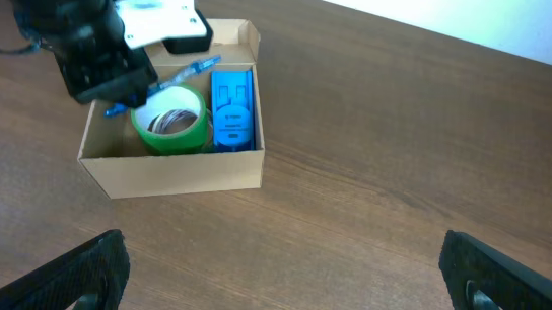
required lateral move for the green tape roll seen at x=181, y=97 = left
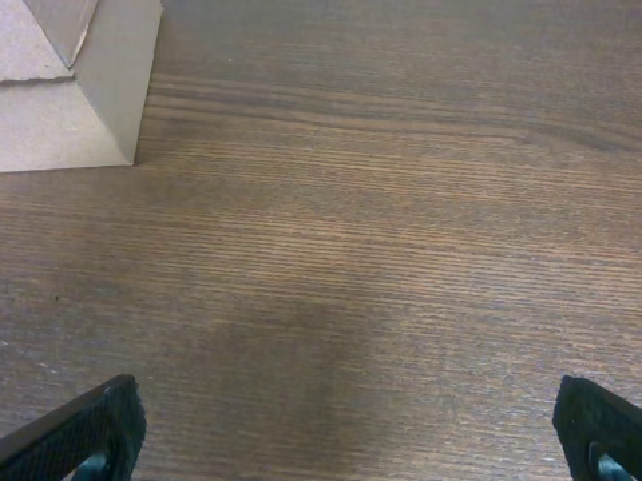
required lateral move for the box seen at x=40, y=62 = left
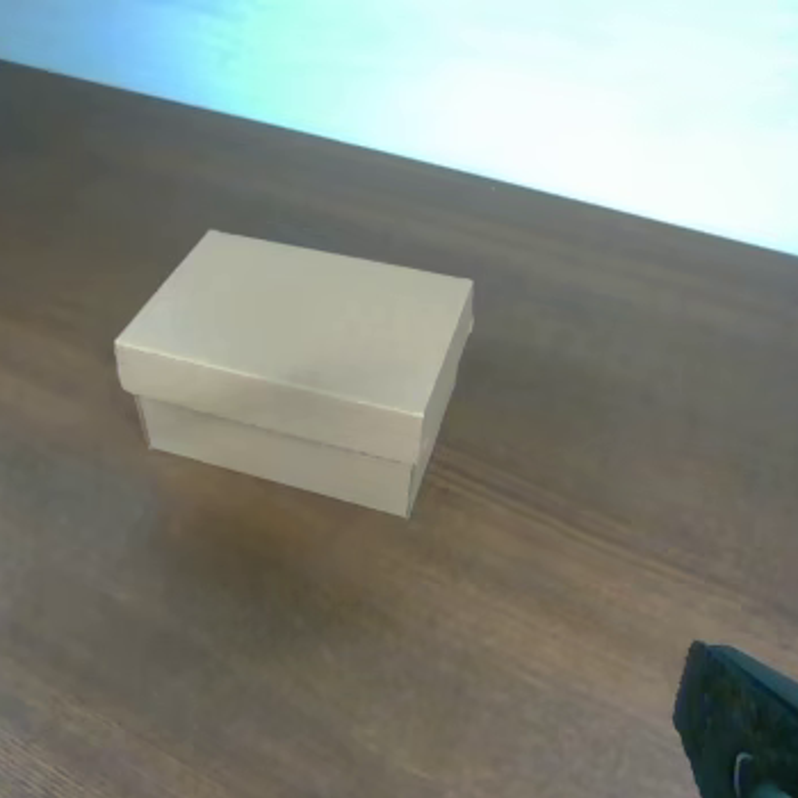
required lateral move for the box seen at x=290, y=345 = left
